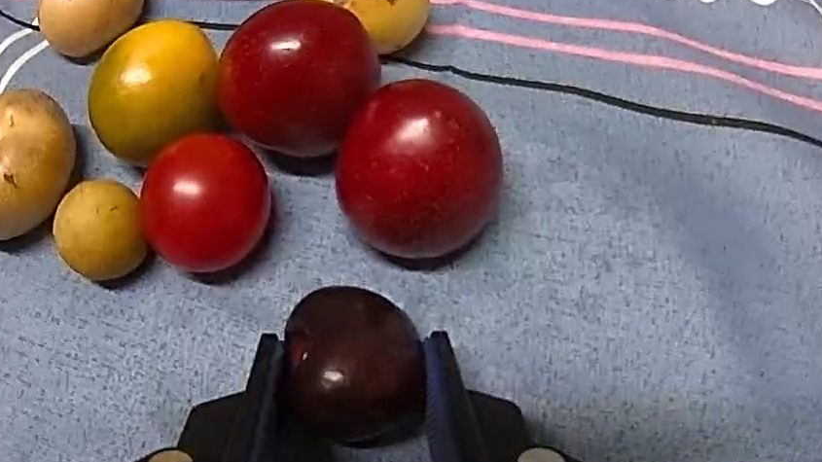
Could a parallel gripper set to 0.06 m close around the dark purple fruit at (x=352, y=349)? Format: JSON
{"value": true}
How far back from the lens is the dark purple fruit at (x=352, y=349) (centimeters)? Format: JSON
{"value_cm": 10.7}
